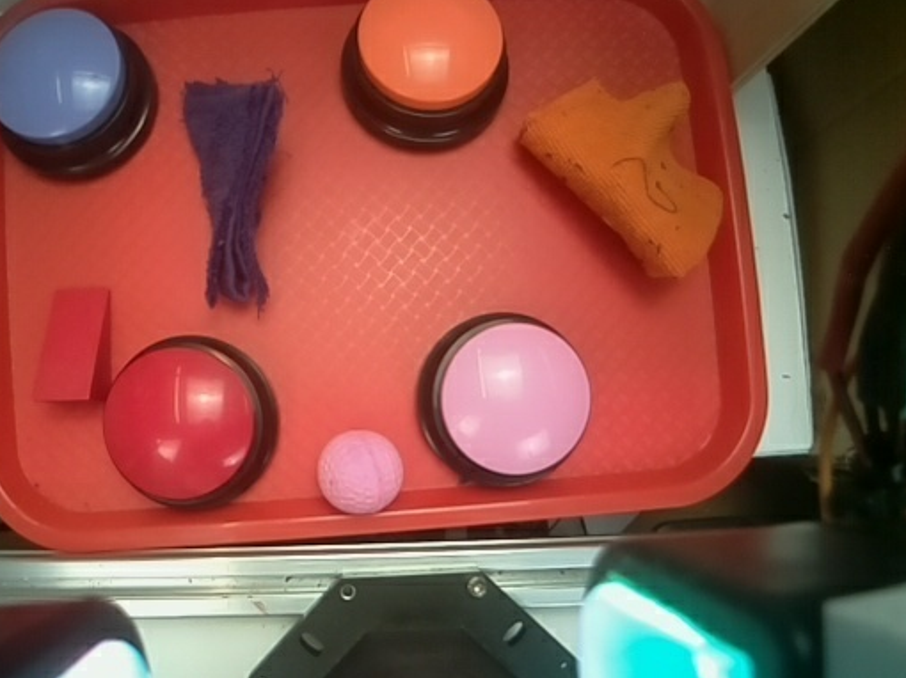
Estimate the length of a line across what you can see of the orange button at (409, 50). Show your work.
True size ≈ 6.8 cm
Edge pixels: (359, 50), (503, 50)
Size in the image = 503 − 359 = 144 px
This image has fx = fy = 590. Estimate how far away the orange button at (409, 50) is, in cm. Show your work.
Distance = focal length × true size / size in the image = 590 × 6.8 / 144 = 27.9 cm
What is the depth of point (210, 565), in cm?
29.3
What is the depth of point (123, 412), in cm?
26.8
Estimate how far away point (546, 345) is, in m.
0.274
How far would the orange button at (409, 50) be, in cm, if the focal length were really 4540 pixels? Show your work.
Distance = focal length × true size / size in the image = 4540 × 6.8 / 144 = 214.4 cm
